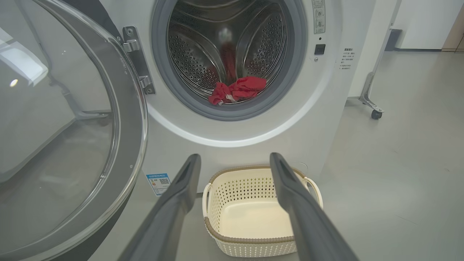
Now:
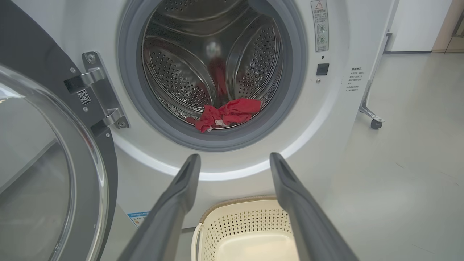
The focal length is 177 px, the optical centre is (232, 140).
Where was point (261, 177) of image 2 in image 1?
[262, 147]
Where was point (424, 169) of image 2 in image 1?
[418, 156]
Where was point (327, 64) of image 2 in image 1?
[323, 45]
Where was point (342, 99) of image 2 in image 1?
[336, 76]
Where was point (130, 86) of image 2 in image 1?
[158, 57]
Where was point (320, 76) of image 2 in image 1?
[317, 55]
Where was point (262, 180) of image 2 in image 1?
[263, 149]
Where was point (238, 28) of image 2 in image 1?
[248, 16]
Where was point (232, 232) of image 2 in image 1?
[236, 197]
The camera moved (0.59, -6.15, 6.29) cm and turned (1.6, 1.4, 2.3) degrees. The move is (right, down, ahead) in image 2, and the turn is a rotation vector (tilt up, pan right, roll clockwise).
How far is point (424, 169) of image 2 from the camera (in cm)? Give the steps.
In image 1: (418, 156)
Lens distortion: too large to triangulate
Depth ≈ 69.7 cm
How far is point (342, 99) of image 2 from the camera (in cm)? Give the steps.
In image 1: (336, 76)
Lens distortion: small
Without the rotation = (336, 76) rotated by (-1.6, -1.4, -2.3) degrees = (327, 78)
Shift in y = 78 - 99 = -21 px
Pixels from centre = 78 - 140 = -62 px
Depth = (focal length * move down - pixels from centre * move ahead) / shift = (177 * (-6.15) - (-62) * 6.29) / (-21) = (-1088.55 - (-389.98)) / (-21) = -698.57 / (-21) = 33.3 cm
